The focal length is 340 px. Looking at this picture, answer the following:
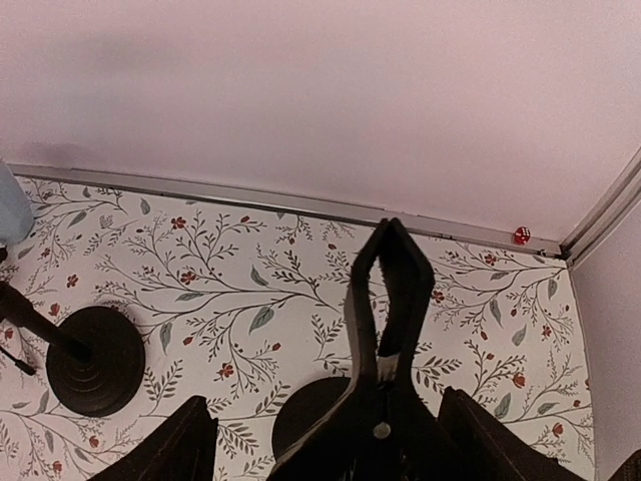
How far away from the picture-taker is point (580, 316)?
0.341 metres

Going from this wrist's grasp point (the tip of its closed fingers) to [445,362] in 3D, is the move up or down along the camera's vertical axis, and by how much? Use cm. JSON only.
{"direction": "down", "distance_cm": 6.6}

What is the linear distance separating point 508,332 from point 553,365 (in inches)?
2.73

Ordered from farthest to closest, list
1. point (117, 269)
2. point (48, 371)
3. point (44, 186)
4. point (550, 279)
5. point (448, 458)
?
point (44, 186), point (550, 279), point (117, 269), point (48, 371), point (448, 458)

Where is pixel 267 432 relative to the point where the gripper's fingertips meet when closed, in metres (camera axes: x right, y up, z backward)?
(-0.046, -0.110, -0.160)

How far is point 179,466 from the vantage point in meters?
0.068

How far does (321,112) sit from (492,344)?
293 millimetres

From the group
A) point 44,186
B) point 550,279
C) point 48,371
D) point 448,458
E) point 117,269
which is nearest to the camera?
point 448,458

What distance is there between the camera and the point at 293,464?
0.062 metres

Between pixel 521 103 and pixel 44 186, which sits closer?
pixel 521 103

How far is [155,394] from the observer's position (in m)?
0.260

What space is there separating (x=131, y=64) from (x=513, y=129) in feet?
1.330

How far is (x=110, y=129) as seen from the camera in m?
0.368

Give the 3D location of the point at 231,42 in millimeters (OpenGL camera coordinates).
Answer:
(-83, 181, -272)

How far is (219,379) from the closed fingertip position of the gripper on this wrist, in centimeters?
21.7

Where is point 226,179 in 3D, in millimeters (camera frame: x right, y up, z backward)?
(-121, 75, -421)

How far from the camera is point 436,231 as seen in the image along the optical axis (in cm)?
39.8

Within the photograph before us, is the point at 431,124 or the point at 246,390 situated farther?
the point at 431,124

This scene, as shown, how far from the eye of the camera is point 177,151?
0.389 metres

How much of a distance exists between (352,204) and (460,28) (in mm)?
243

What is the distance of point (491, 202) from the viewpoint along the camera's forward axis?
387 millimetres

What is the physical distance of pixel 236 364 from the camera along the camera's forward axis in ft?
0.938

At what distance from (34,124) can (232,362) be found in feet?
1.495

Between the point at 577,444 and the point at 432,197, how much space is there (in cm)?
33.5

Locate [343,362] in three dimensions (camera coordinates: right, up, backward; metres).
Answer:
(0.019, -0.111, -0.295)

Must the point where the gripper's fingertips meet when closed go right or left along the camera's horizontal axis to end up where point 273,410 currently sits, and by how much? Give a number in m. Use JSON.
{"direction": "left", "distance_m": 0.042}
